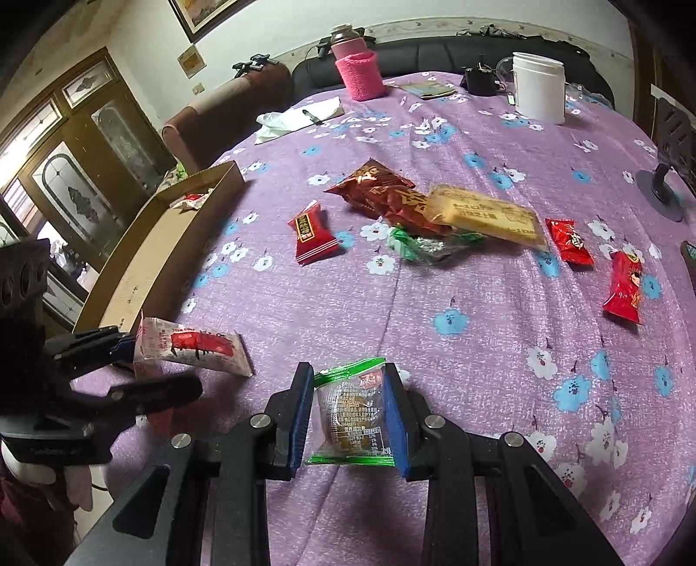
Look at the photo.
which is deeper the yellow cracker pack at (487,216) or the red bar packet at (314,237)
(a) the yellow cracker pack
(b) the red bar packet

b

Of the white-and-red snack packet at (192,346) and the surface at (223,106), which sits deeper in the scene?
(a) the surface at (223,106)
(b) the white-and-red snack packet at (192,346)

a

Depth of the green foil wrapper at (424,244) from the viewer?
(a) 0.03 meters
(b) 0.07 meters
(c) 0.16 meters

c

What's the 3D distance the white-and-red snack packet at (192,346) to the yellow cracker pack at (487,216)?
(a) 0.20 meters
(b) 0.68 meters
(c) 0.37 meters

a

